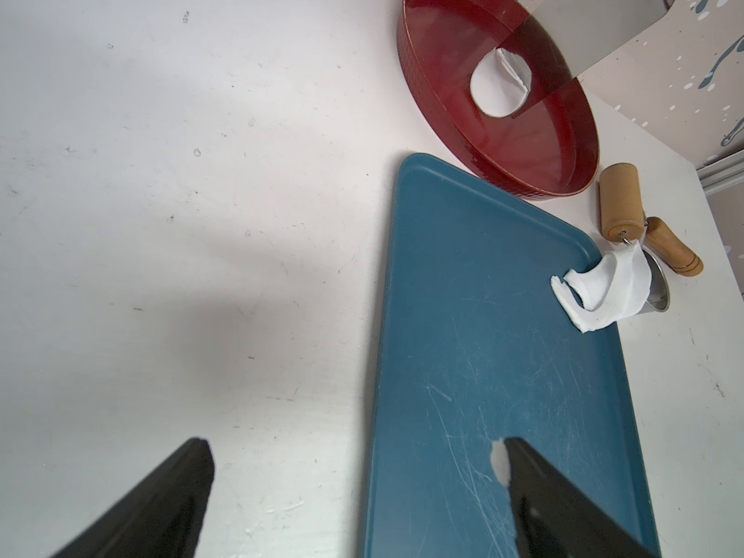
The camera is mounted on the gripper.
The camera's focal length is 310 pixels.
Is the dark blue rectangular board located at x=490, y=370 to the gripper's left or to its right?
right
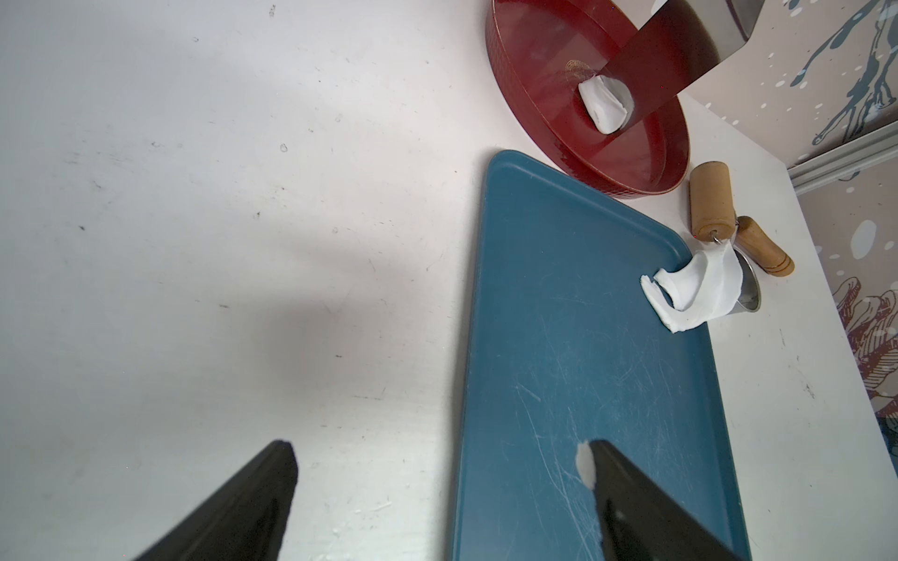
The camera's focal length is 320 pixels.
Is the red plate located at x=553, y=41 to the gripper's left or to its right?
right
